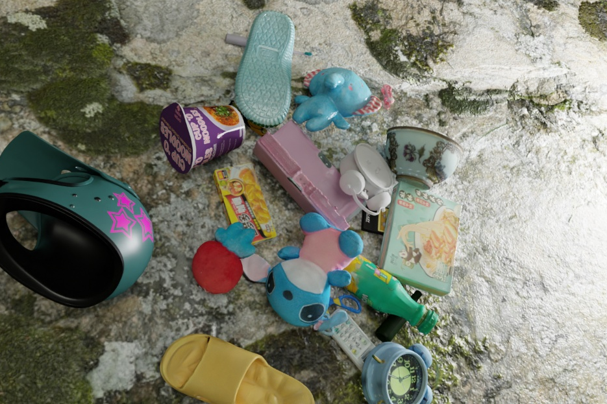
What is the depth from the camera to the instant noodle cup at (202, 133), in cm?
108.1
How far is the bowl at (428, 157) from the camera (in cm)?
120.0
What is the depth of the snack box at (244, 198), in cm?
109.7
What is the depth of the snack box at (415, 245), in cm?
116.9
